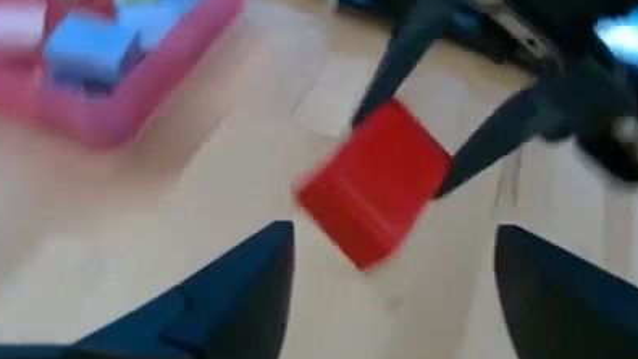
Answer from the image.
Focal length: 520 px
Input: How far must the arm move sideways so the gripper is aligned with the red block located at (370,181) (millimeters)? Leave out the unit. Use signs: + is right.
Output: -2
